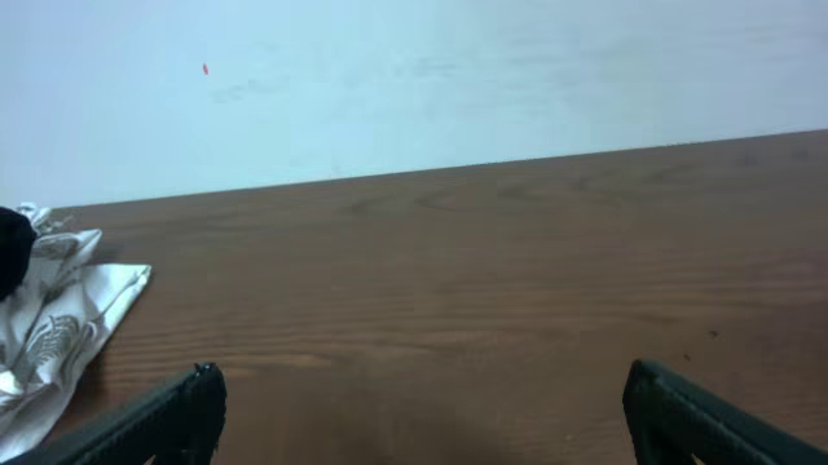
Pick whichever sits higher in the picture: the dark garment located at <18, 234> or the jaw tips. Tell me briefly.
In the picture, the dark garment located at <18, 234> appears higher than the jaw tips.
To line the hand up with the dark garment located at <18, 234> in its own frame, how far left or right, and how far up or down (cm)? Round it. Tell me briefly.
It's 30 cm left and 7 cm down.
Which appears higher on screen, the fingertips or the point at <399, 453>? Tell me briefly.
The fingertips are higher in the image.
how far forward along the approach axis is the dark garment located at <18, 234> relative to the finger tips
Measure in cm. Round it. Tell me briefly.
21 cm ahead.
